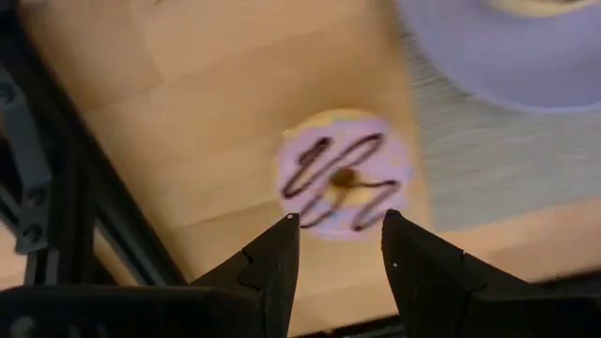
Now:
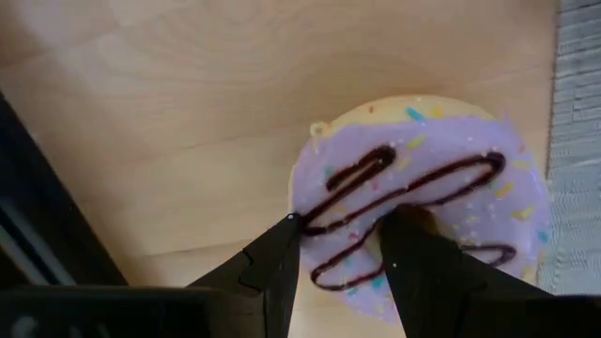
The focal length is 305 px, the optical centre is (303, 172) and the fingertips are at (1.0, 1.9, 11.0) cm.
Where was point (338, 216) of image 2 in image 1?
[306, 179]
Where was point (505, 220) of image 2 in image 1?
[390, 167]
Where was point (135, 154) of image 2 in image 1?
[174, 157]
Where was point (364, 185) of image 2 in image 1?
[317, 159]
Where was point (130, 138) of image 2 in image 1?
[170, 148]
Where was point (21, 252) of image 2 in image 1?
[108, 232]
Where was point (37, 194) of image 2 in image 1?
[112, 192]
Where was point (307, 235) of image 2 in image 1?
[289, 196]
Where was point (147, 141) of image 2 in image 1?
[181, 149]
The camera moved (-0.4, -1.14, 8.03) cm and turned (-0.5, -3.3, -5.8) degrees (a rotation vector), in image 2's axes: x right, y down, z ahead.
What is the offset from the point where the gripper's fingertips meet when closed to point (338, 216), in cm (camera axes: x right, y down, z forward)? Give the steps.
Same point in image 1: (306, 179)
Lens distortion: small
Corrected for the turn = (306, 179) rotated by (0.5, 3.3, 5.8) degrees = (323, 178)
Parallax in y = 178 − 216 = -38 px
Pixels from centre = 178 − 172 = 6 px
Depth = (focal length × move down − pixels from centre × move ahead) / parallax = (305 × (-1.14) − 6 × 8.03) / (-38) = (-347.7 − 48.18) / (-38) = -395.88 / (-38) = 10.4 cm
Right of the camera = (x − centre x) × depth / focal length = (338 − 303) × 10.4 / 305 = 1.2 cm
Down from the camera = (y − centre y) × depth / focal length = (216 − 172) × 10.4 / 305 = 1.5 cm
From the fingertips = (right, down, depth) − fingertips = (1.2, 1.5, 10.4) − (1.0, 1.9, 11.0) = (0.2, -0.4, -0.6) cm
Is that point where the fingertips would close? yes
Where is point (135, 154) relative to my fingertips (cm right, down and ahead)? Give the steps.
Same point in image 1: (174, 157)
Lens distortion: small
Corrected for the turn = (174, 157) rotated by (0.5, 3.3, 5.8) degrees = (196, 143)
Parallax in x = 196 − 135 = 61 px
Pixels from centre = 196 − 303 = -107 px
Depth = (focal length × move right − pixels from centre × move ahead) / parallax = (305 × (-0.4) − (-107) × 8.03) / 61 = (-122 − (-859.21)) / 61 = 737.21 / 61 = 12.1 cm
Right of the camera = (x − centre x) × depth / focal length = (135 − 303) × 12.1 / 305 = -6.7 cm
Down from the camera = (y − centre y) × depth / focal length = (154 − 172) × 12.1 / 305 = -0.7 cm
From the fingertips = (right, down, depth) − fingertips = (-6.7, -0.7, 12.1) − (1.0, 1.9, 11.0) = (-7.7, -2.6, 1.1) cm
Is that point where the fingertips would close? no
